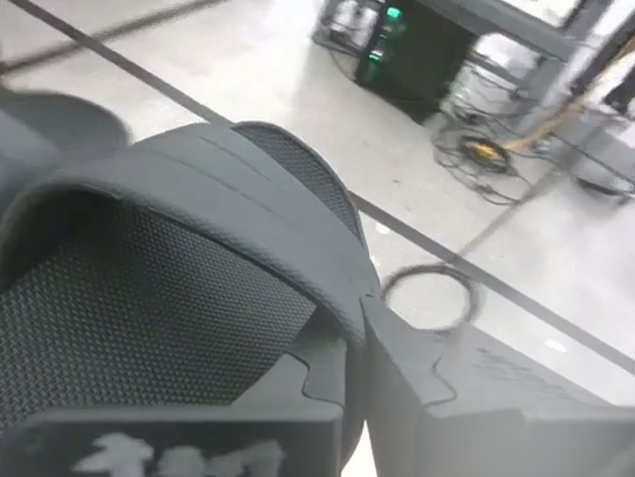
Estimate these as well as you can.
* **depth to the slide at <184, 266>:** 0.12 metres.
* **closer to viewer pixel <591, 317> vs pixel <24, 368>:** Pixel <24, 368>.
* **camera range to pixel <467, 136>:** 2.23 metres.
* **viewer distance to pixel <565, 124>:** 2.42 metres.
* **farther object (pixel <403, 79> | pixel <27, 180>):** Pixel <403, 79>.
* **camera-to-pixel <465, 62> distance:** 1.98 metres.
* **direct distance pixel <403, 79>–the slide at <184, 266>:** 2.21 metres.
